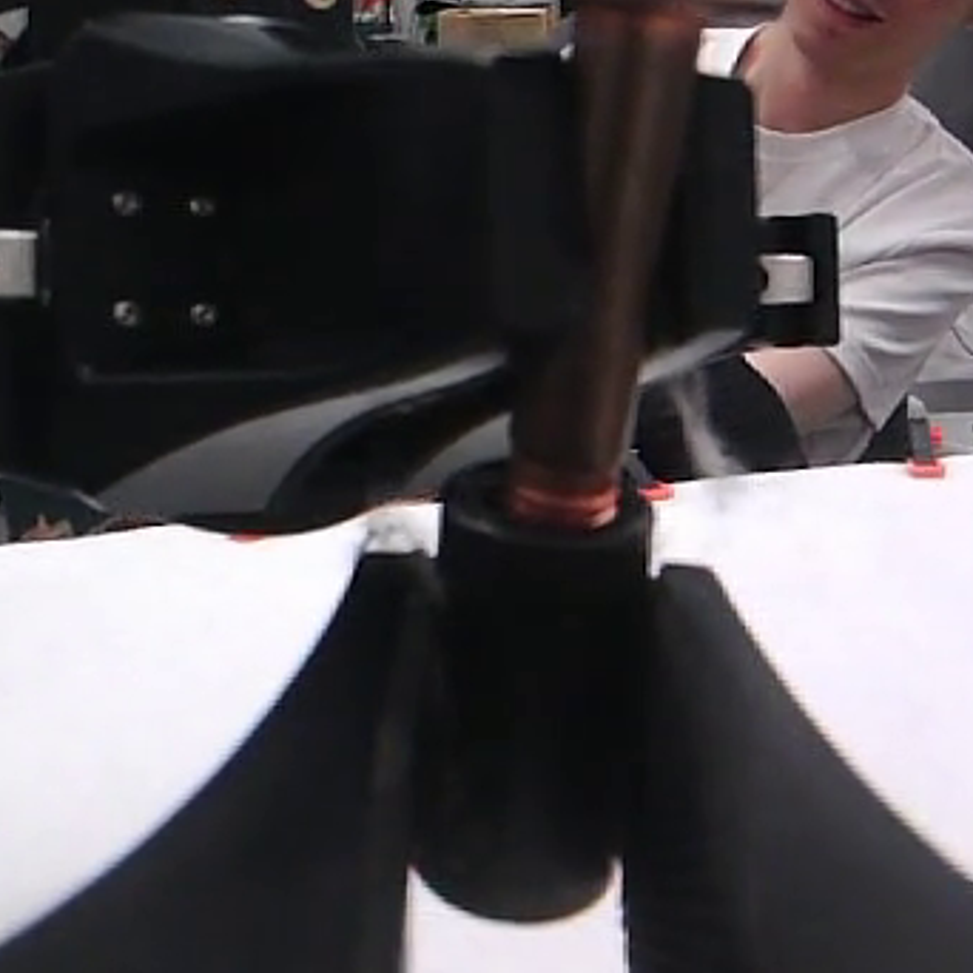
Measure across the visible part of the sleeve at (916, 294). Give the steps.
Actual size ~ 7.5 cm
Edges: (866, 254), (953, 323)
Apparent size = sqrt((953 - 866)**2 + (323 - 254)**2) = 111 px
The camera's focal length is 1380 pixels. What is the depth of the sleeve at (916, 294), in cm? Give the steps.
Distance from the camera = focal length * actual size / apparent size = 1380 * 7.5 / 111 = 93.2 cm
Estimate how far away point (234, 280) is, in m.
0.130
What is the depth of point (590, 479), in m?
0.104
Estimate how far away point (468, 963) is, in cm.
38.1
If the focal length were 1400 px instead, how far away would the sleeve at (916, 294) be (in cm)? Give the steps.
Distance from the camera = focal length * actual size / apparent size = 1400 * 7.5 / 111 = 94.6 cm
